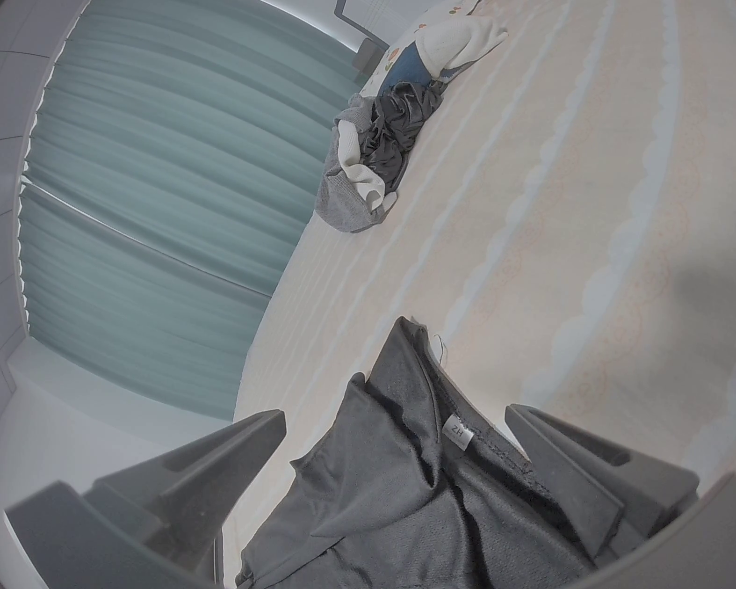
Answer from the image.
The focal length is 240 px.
In terms of distance from the camera, by what margin does the spot at pixel (x=222, y=290) exceed the spot at pixel (x=511, y=219)?
[a] 83 cm
[b] 47 cm
[c] 146 cm
[d] 258 cm
Answer: [c]
Is the spot at pixel (x=478, y=315) or the spot at pixel (x=224, y=240) the nearer one?
[a] the spot at pixel (x=224, y=240)
[b] the spot at pixel (x=478, y=315)
Answer: [b]
Depth-wise, the spot at pixel (x=528, y=168) or the spot at pixel (x=239, y=227): which comes first?
[a] the spot at pixel (x=239, y=227)
[b] the spot at pixel (x=528, y=168)
Answer: [b]
Guess how far the spot at pixel (x=386, y=68) is from the lens.
[a] 55 cm
[b] 83 cm
[c] 127 cm
Answer: [a]
